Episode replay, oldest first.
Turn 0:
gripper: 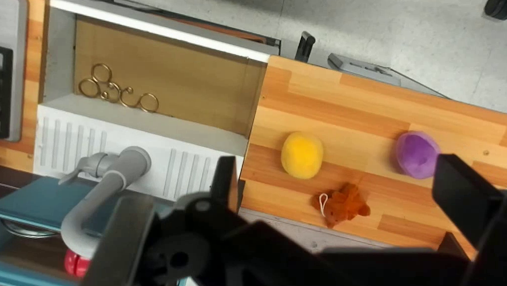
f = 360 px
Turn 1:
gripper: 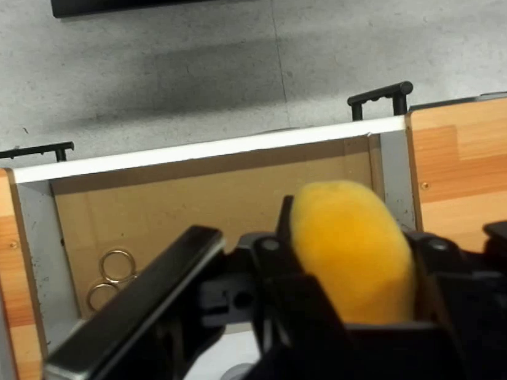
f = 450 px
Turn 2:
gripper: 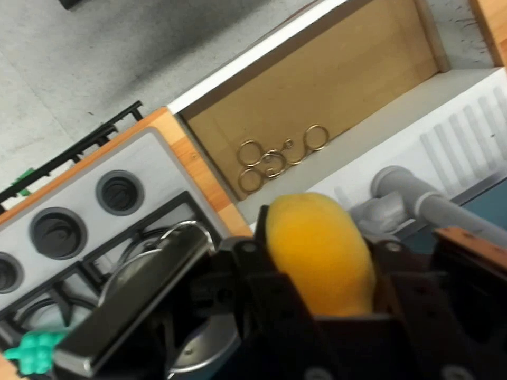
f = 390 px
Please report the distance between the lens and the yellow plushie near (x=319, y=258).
From the viewpoint of this photo, the yellow plushie near (x=319, y=258) is 13.4cm away.
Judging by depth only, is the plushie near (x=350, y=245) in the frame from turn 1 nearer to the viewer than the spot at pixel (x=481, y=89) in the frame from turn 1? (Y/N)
Y
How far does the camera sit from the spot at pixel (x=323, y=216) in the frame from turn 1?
The spot at pixel (x=323, y=216) in the frame from turn 1 sits 14.5cm from the camera.
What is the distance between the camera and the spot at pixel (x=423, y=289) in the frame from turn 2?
The spot at pixel (x=423, y=289) in the frame from turn 2 lies at roughly 10.3cm from the camera.
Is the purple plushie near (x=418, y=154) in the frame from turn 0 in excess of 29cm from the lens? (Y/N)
Y
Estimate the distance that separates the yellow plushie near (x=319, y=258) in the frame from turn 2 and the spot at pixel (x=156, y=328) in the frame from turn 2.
Taking depth into account, the yellow plushie near (x=319, y=258) in the frame from turn 2 and the spot at pixel (x=156, y=328) in the frame from turn 2 are 6.0cm apart.
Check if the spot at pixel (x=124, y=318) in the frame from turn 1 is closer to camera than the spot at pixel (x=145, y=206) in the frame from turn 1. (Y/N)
Y
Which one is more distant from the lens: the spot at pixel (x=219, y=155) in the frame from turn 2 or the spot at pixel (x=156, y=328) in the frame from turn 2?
Of the spot at pixel (x=219, y=155) in the frame from turn 2 and the spot at pixel (x=156, y=328) in the frame from turn 2, the one farther from the camera is the spot at pixel (x=219, y=155) in the frame from turn 2.
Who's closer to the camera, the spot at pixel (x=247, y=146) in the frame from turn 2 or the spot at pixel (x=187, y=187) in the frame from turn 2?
Weighing the spot at pixel (x=247, y=146) in the frame from turn 2 against the spot at pixel (x=187, y=187) in the frame from turn 2 for camera distance, the nearer is the spot at pixel (x=187, y=187) in the frame from turn 2.
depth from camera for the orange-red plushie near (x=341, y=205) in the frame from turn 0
The camera sees the orange-red plushie near (x=341, y=205) in the frame from turn 0 at a depth of 53.8cm.
